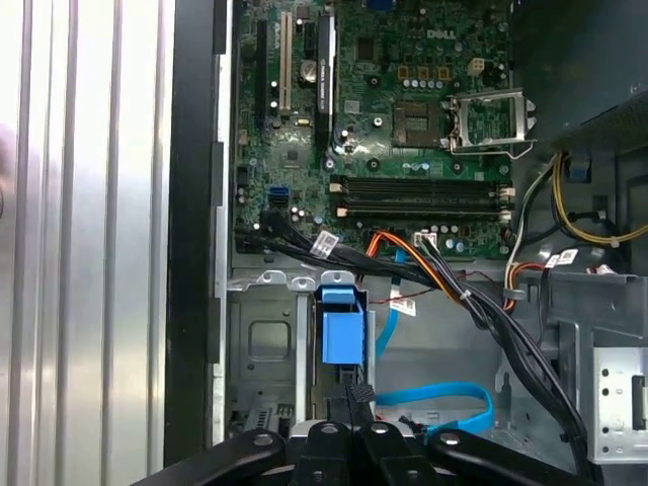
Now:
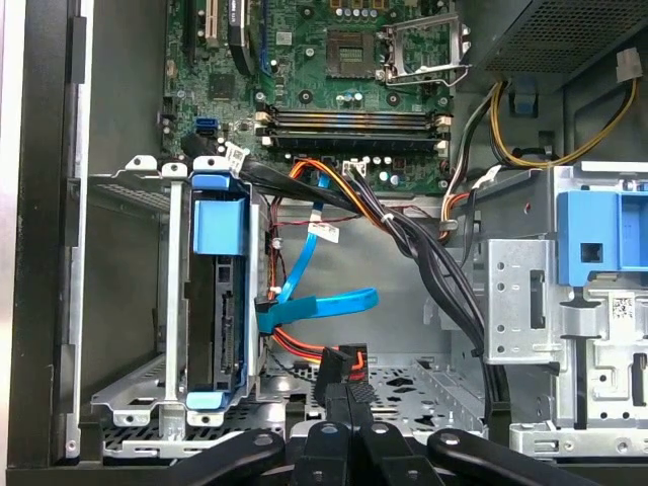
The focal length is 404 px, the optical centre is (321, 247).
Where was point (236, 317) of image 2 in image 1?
hidden
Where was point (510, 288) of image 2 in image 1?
[614, 392]
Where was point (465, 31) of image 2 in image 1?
[530, 108]
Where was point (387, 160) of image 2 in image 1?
[453, 229]
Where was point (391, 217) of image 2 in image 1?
[469, 294]
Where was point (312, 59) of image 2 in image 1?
[379, 127]
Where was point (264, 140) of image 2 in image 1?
[339, 211]
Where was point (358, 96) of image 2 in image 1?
[425, 166]
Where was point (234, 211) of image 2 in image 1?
[359, 322]
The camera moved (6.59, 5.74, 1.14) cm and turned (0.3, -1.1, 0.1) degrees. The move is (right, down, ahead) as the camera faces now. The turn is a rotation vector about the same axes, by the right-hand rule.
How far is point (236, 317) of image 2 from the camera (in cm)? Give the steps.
Same point in image 1: hidden, so can't triangulate
Depth by eye ≈ 20.2 cm
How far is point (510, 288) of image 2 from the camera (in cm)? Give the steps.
Same point in image 1: (614, 392)
Lens distortion: small
Without the rotation = (614, 392) rotated by (-0.3, 1.1, -0.1) degrees = (627, 396)
Disparity in x = 627 - 510 = 117 px
Pixels from centre = 627 - 321 = 306 px
Depth = (focal length * move right - pixels from centre * move ahead) / disparity = (404 * 6.59 - 306 * 1.14) / 117 = (2662.36 - 348.84) / 117 = 2313.52 / 117 = 19.8 cm
